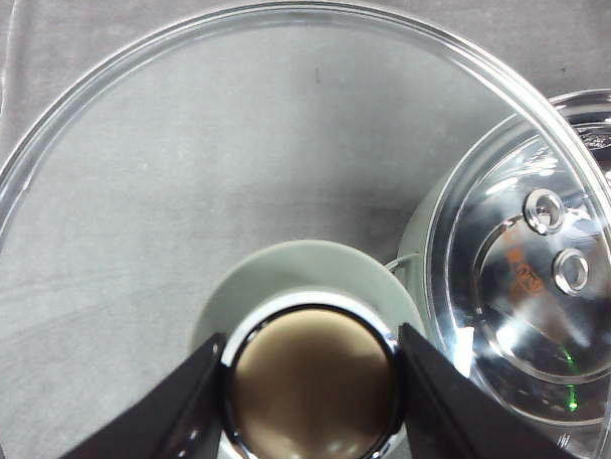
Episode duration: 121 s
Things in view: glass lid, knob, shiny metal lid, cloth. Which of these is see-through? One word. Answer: Lid
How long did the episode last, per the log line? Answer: The episode lasted 121 s.
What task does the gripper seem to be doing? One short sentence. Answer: It seems to be lifting or placing a lid by its knob.
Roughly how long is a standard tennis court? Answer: About 23.8 metres (78 feet)
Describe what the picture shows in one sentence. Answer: A top-down view of a clear glass lid with a round brownish knob between dark gripper fingers, over a grey cloth with a shiny metal-topped container at the right.
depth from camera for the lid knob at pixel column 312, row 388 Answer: Depth: 3.2 in.
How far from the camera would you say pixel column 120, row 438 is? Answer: Around 2.5 in.
